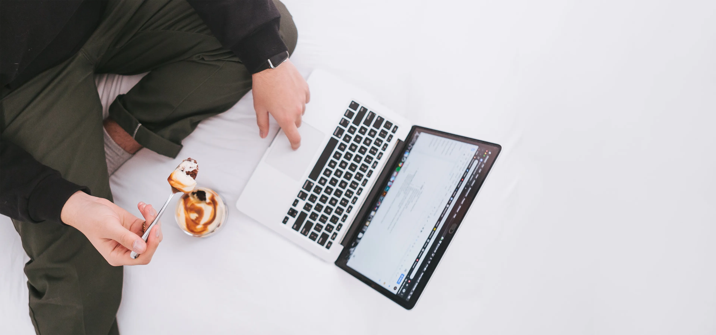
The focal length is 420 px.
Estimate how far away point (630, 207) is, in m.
0.761
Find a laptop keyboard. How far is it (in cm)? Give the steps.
Position in the image: (340, 176)
Edge pixels: (306, 237), (376, 114)
Apparent span = sqrt((376 - 306)**2 + (237 - 114)**2) = 142 px
Physical span ~ 27.3 cm
Distance from the camera = focal length * physical span / apparent span = 420 * 27.3 / 142 = 80.7 cm
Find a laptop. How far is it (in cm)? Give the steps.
Position in the image: (367, 189)
Edge pixels: (262, 157), (462, 217)
Apparent span = sqrt((462 - 262)**2 + (217 - 157)**2) = 209 px
Physical span ~ 40.0 cm
Distance from the camera = focal length * physical span / apparent span = 420 * 40.0 / 209 = 80.4 cm
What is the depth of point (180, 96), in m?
0.804
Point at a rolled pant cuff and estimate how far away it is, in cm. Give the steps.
Position in the image: (142, 131)
Edge pixels: (109, 106), (175, 156)
Apparent span = sqrt((175 - 109)**2 + (156 - 106)**2) = 83 px
Physical span ~ 15.9 cm
Distance from the camera = focal length * physical span / apparent span = 420 * 15.9 / 83 = 80.5 cm
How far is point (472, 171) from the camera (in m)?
0.685
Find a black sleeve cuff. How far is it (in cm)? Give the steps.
Position in the image: (51, 198)
Edge pixels: (29, 215), (72, 182)
Apparent span = sqrt((72 - 29)**2 + (215 - 182)**2) = 54 px
Physical span ~ 8.0 cm
Distance from the camera = focal length * physical span / apparent span = 420 * 8.0 / 54 = 62.2 cm
